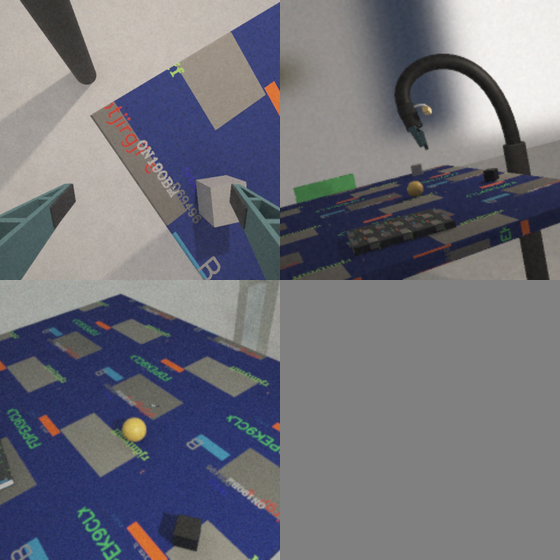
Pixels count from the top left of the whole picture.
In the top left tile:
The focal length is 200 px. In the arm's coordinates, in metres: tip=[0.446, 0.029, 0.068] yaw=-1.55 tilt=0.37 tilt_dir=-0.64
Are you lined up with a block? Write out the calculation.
Block: pixel (217, 200)
Going straight down, the gripper lands at: (140, 172)
Gap right in the image ≈ 0.067 m
Gap up in the image ≈ -0.021 m
Image right, in the arm's axes = (cos(yaw), sin(yaw)) = (cos(-1.55), sin(-1.55)) = (0.021, -1.000)
Image up, in the arm's axes = (-sin(yaw), cos(yaw)) = (1.000, 0.021)
Move = gap right × image right + gap up × image up = 0.067 × (0.021, -1.000) + (-0.021) × (1.000, 0.021) = (-0.020, -0.067) m
Target = tip + move = (0.446, 0.029) + (-0.020, -0.067) = (0.426, -0.038) m
Distance to move = √((-0.020)² + (-0.067)²) = 0.070 m
Lined up (within 0.02 m)? 0.070 ≥ 0.02, so no
